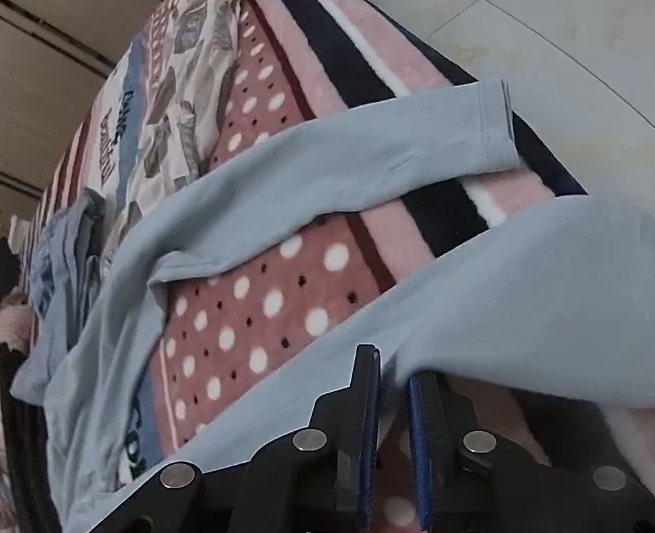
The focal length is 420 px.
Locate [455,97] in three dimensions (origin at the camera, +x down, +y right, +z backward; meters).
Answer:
(-0.108, 0.079, -0.245)

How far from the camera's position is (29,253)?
3.797ft

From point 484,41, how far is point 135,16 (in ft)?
5.048

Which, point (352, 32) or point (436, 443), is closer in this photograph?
point (436, 443)

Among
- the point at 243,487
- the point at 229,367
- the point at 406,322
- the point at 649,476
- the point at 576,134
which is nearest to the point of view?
the point at 243,487

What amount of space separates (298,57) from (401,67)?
5.20 inches

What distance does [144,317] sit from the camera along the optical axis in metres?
0.422

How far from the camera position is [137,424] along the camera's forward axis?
41.0 centimetres

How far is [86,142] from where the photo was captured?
931 mm

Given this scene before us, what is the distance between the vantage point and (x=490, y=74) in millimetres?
822

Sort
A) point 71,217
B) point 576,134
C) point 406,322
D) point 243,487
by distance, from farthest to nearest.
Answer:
point 576,134, point 71,217, point 406,322, point 243,487

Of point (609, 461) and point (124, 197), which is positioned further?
point (124, 197)

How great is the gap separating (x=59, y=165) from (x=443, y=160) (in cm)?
133.1

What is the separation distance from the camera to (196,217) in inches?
14.33

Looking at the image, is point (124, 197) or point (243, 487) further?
point (124, 197)

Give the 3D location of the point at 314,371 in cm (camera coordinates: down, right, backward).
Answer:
(6.3, -0.9, -25.0)

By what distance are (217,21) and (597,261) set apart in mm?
555

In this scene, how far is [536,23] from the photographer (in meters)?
0.779

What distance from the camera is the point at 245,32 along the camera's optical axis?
19.29 inches

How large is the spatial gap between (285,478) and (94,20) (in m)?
2.070

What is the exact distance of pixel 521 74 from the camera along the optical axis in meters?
0.773

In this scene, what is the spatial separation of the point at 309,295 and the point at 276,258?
0.153 ft

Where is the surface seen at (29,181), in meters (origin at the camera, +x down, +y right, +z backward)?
(-0.446, -1.699, -1.914)
